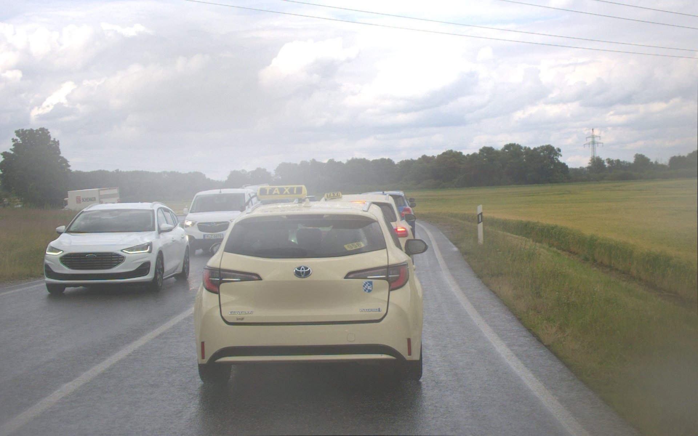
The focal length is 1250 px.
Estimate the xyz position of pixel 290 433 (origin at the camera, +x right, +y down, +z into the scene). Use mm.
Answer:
(-369, 1429, 8147)

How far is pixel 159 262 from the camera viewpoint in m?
20.1

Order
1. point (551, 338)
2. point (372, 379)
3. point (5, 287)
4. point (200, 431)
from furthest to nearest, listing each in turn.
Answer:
point (5, 287), point (551, 338), point (372, 379), point (200, 431)

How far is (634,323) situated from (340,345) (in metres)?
5.55

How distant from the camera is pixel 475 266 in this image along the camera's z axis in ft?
78.6

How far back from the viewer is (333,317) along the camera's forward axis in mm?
8755

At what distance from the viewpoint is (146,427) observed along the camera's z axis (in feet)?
26.9

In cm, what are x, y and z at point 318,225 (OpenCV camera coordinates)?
(-21, 9, 917)

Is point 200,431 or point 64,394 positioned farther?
point 64,394

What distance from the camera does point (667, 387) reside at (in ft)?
31.4

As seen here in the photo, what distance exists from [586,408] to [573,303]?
6898 millimetres

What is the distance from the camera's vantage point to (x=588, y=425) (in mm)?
8152

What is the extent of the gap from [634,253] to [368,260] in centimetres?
2201

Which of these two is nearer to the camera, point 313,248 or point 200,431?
point 200,431

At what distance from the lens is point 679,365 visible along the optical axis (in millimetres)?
10853

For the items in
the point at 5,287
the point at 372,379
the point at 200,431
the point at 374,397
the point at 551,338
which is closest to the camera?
the point at 200,431

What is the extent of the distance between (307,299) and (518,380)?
7.11ft

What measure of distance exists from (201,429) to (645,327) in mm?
5684

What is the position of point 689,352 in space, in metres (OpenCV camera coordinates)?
(3.14, 1.27, 11.41)

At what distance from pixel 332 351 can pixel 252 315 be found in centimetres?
64

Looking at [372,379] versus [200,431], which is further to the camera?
[372,379]

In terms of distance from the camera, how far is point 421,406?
8885mm

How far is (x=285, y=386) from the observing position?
9406mm
